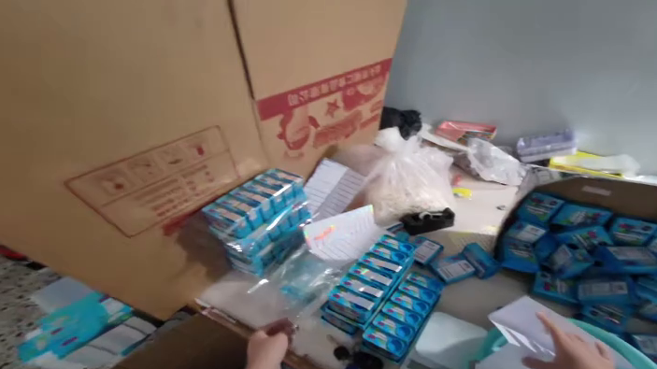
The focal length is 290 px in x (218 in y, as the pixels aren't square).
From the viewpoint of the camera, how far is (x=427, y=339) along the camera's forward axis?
0.525 meters

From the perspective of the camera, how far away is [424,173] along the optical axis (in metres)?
0.851

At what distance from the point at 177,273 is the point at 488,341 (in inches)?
24.72

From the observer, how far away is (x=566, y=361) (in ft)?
1.026

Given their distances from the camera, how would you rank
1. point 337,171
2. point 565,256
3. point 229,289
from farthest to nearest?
point 337,171
point 229,289
point 565,256

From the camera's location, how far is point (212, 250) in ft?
2.319

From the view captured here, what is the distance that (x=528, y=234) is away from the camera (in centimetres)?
65.8

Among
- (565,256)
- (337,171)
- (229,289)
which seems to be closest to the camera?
(565,256)

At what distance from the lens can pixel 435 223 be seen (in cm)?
81.4

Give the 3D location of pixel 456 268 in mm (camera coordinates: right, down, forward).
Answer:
(318, 277, 660)

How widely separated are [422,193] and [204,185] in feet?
1.846

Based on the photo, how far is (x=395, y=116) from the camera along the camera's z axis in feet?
4.045

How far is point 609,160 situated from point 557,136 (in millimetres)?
196

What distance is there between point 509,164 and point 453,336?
0.762 m

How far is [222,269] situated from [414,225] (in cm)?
52.9

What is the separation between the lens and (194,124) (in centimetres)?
49.5

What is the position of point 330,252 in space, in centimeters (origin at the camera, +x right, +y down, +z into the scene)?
(0.8, 21.8, 68.3)

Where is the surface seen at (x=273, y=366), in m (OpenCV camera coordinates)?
(-0.084, 0.367, 0.413)

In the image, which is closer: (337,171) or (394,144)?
(394,144)

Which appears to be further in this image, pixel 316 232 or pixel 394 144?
pixel 394 144

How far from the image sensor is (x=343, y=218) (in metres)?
0.752

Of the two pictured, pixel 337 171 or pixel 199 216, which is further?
pixel 337 171

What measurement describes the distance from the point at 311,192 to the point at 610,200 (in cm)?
74.2
